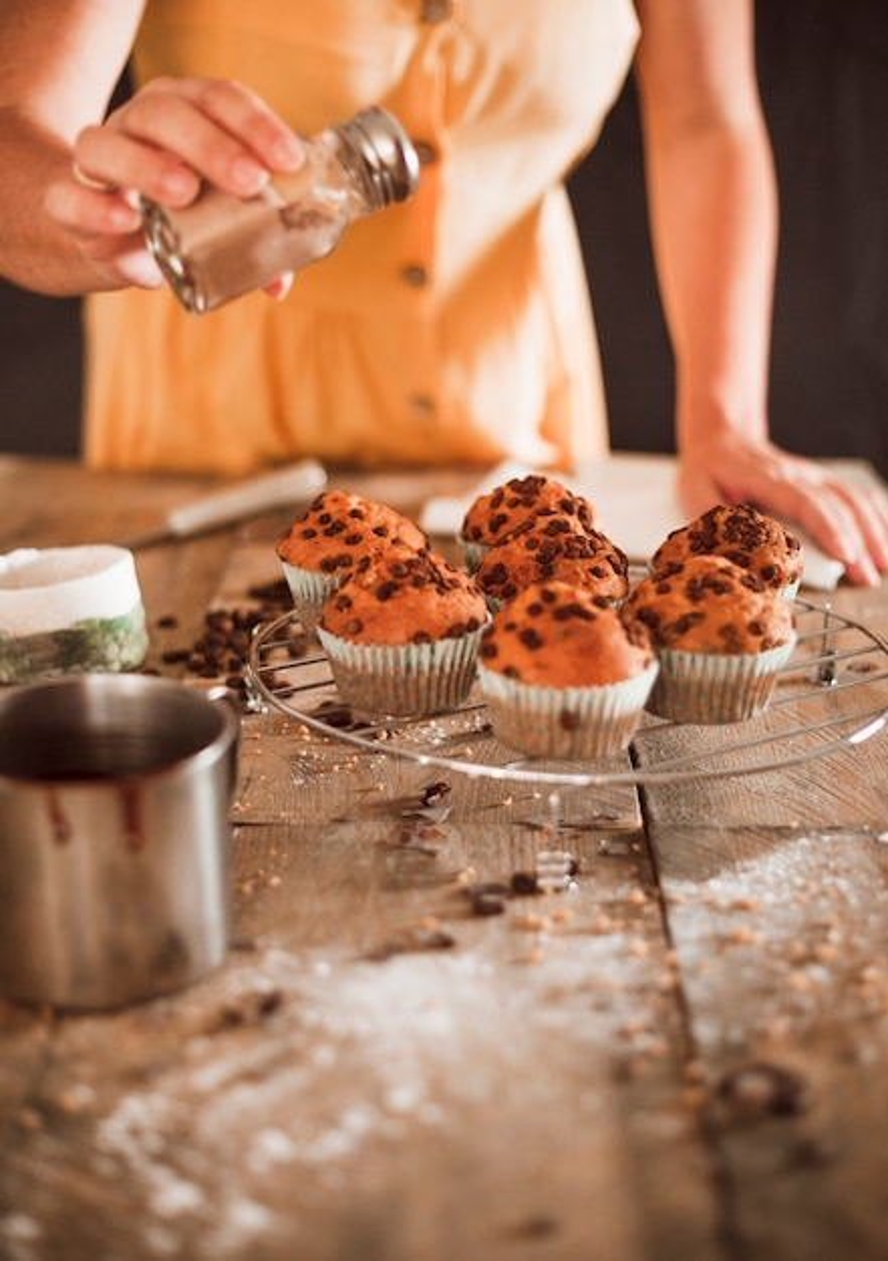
A ruler laid along the glass spice shaker would read about 0.105 meters.
Based on the photo, the length of the perforated shaker cap is estimated at 0.037 meters.
When the glass spice shaker and the metal knife are compared by camera distance, the farther is the metal knife.
The width of the chocolate chip muffin at (564, 673) is 0.067 meters.
From the metal knife at (236, 504) to the perforated shaker cap at (381, 156) it is 0.393 meters.
The metal knife is approximately 0.019 meters in width.
